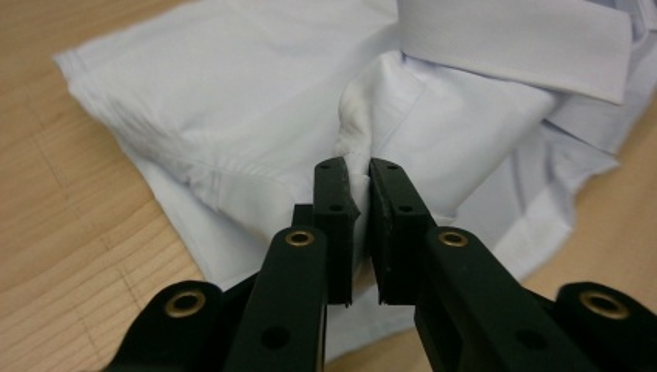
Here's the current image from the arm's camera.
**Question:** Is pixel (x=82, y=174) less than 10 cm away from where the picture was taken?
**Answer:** No

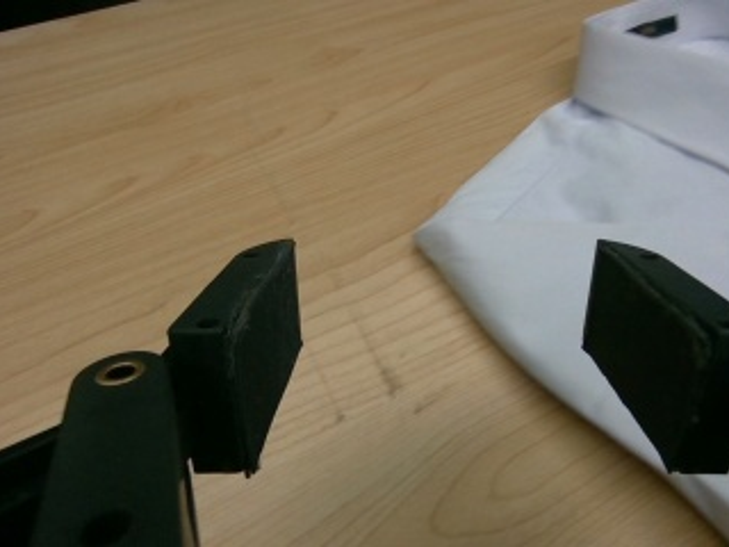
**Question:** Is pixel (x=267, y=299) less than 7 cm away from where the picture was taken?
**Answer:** No

